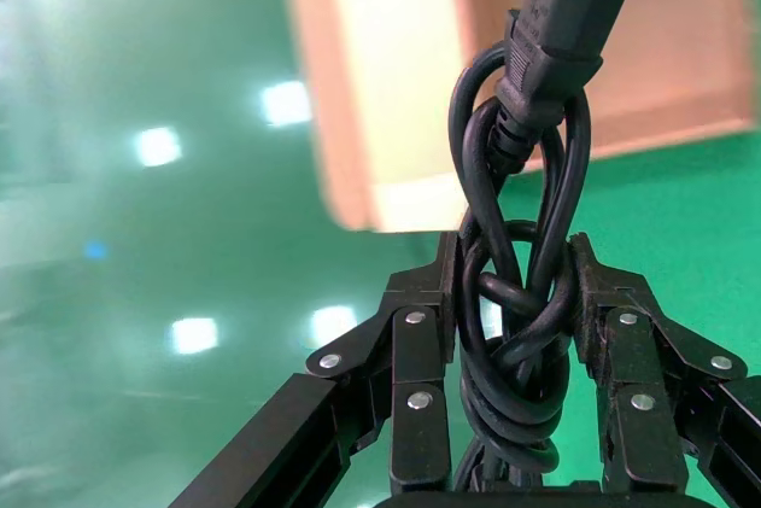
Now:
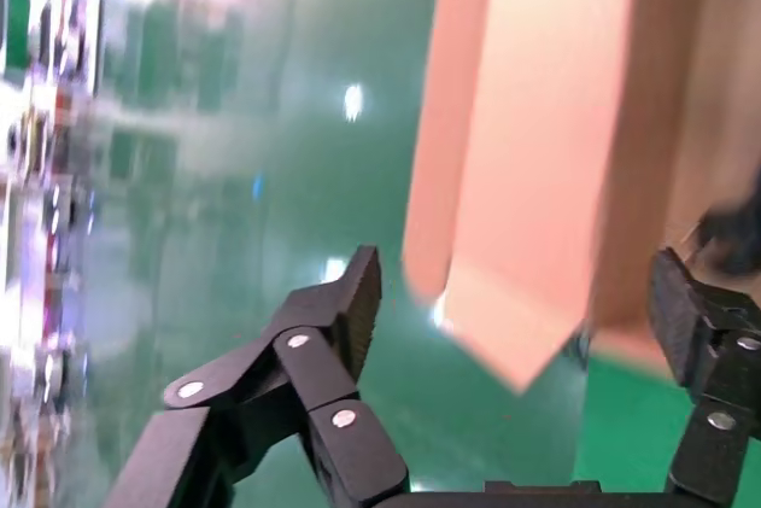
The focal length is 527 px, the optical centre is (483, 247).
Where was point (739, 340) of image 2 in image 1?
on the gripper
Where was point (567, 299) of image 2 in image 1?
hidden
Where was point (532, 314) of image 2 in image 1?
[449, 178]
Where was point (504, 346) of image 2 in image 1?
[437, 209]
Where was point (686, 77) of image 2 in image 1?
out of view
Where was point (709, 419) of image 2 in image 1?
on the gripper
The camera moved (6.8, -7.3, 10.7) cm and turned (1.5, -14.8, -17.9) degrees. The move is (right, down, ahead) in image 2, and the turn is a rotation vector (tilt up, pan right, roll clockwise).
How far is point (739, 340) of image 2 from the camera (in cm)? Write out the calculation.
Same point in image 1: it moves with the camera, so can't triangulate
Depth by eye: about 11.4 cm
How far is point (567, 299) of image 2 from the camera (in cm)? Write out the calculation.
Same point in image 1: hidden, so can't triangulate
Depth by eye: about 29.8 cm
